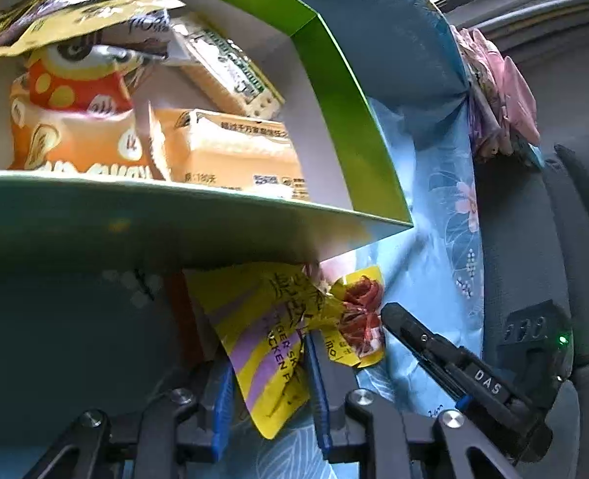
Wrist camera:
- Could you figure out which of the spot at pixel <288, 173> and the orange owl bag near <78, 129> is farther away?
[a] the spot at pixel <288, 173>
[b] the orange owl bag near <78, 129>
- [a] the spot at pixel <288, 173>
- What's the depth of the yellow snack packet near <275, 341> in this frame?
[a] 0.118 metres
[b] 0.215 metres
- [a] 0.118 metres
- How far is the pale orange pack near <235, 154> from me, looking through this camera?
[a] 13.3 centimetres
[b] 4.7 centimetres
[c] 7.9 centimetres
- [a] 13.3 centimetres
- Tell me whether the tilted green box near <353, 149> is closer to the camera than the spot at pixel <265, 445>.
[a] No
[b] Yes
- [a] No
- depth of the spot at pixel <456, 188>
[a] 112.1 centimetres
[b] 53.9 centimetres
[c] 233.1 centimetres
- [b] 53.9 centimetres
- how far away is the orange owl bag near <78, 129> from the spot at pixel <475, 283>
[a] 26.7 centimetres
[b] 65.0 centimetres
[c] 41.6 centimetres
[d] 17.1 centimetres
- [b] 65.0 centimetres
